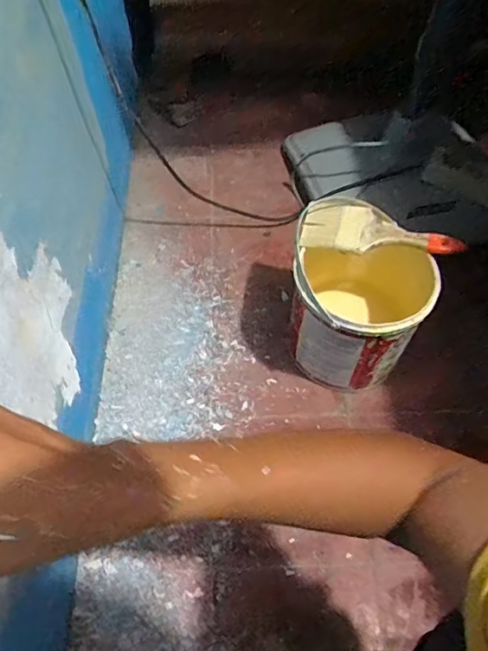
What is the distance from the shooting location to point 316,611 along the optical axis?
1.984 ft

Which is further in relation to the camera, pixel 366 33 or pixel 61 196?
pixel 366 33

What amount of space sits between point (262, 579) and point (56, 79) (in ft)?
2.192

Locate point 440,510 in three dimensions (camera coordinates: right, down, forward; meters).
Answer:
(0.119, 0.111, 0.299)

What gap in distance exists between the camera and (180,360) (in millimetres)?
782

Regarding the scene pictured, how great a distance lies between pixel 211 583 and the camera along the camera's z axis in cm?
62.1

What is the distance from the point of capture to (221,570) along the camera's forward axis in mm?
626

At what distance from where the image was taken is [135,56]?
3.405 feet

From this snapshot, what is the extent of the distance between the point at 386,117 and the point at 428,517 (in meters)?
0.724

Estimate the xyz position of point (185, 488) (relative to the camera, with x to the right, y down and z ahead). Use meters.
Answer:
(-0.029, 0.080, 0.244)

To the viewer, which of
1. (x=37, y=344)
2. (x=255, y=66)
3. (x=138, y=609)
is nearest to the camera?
(x=37, y=344)

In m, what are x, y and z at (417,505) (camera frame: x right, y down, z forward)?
(0.106, 0.110, 0.304)

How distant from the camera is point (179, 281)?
86.0 centimetres

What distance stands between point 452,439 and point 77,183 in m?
0.641

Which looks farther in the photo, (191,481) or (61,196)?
(61,196)

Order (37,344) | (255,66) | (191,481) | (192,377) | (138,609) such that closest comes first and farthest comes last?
(191,481), (37,344), (138,609), (192,377), (255,66)

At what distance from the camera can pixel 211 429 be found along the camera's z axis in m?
0.724

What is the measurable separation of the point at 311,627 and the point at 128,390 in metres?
0.397

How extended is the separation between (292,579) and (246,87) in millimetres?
871

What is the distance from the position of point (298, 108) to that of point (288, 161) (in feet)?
0.327

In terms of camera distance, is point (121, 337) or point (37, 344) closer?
point (37, 344)

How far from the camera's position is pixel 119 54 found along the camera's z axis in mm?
1035

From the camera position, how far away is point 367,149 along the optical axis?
913 mm
